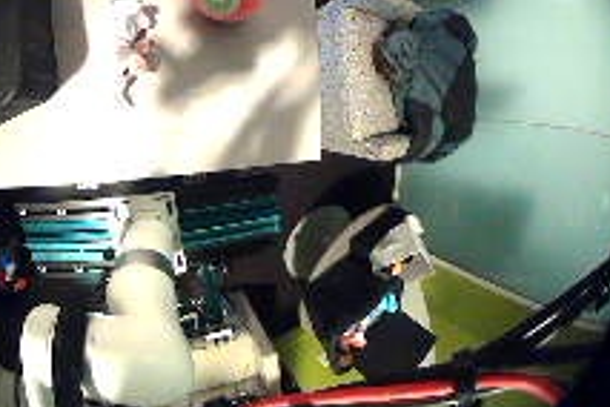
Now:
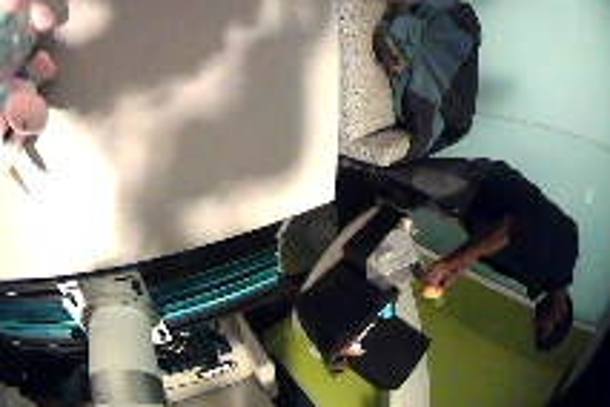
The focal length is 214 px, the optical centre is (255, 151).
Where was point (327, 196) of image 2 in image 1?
[315, 154]
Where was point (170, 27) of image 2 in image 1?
[213, 34]
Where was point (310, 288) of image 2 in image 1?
[317, 278]
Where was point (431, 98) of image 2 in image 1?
[430, 104]
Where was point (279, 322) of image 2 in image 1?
[289, 330]
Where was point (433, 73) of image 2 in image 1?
[432, 80]
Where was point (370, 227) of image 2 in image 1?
[375, 224]
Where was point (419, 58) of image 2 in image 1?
[417, 68]
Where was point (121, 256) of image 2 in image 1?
[167, 168]
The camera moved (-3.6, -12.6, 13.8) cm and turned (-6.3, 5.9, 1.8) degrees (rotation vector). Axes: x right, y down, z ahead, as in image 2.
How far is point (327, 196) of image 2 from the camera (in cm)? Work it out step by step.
Match in image 1: (315, 154)
Lens distortion: small
Corrected for the turn = (315, 154) rotated by (6.3, -5.9, -1.8) degrees = (292, 129)
Parallax in y = 129 - 196 = -67 px
Pixels from centre = 129 - 151 = -22 px
Depth = (focal length * move down - pixels from centre * move ahead) / parallax = (214 * (-12.6) - (-22) * 13.8) / (-67) = (-2696.4 - (-303.6)) / (-67) = -2392.8 / (-67) = 35.7 cm
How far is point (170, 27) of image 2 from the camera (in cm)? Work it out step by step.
Match in image 1: (213, 34)
Lens distortion: too large to triangulate
Estimated depth: about 18.6 cm
